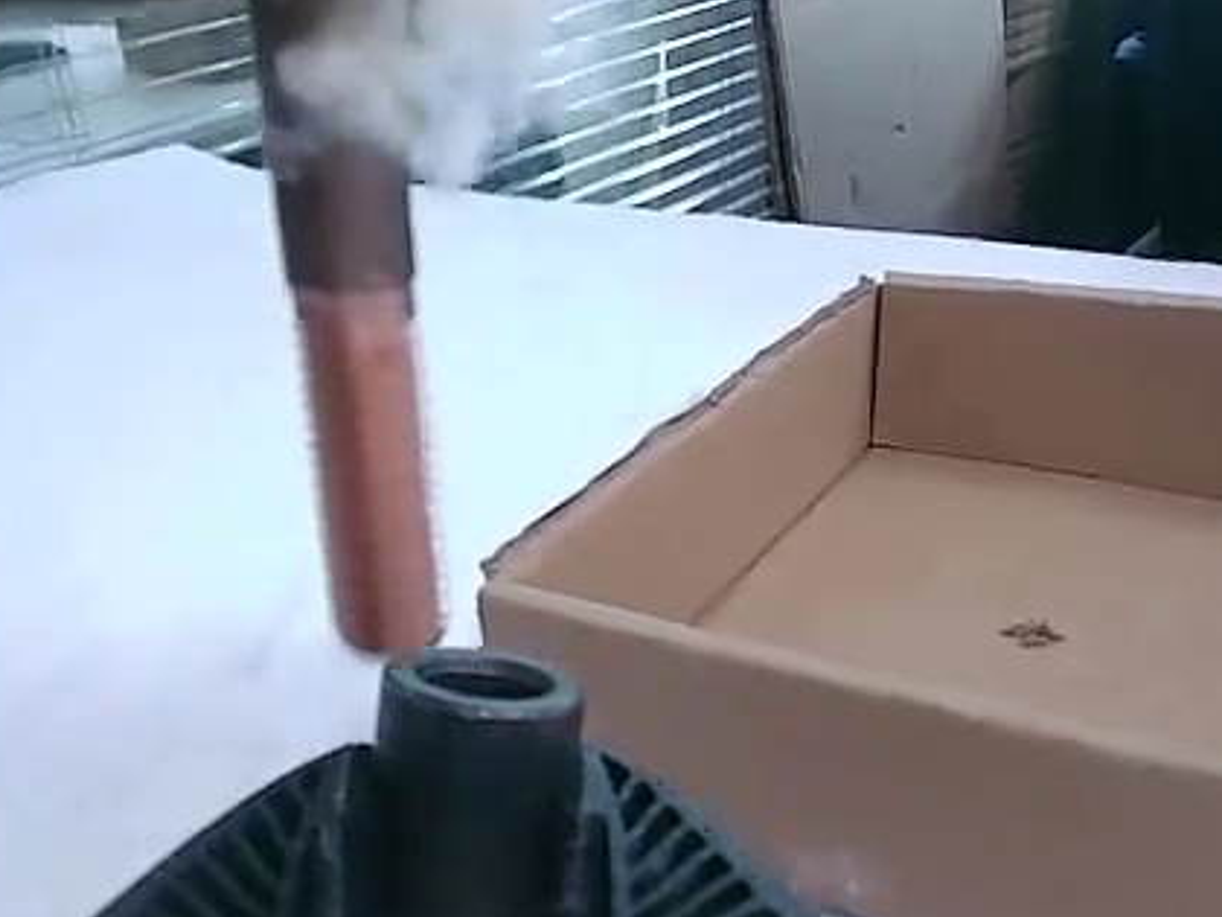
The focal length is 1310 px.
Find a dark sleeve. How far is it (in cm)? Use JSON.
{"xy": [472, 892], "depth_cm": 11.7}
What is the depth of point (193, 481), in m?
0.365
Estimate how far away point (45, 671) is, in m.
0.283
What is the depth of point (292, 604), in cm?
29.8
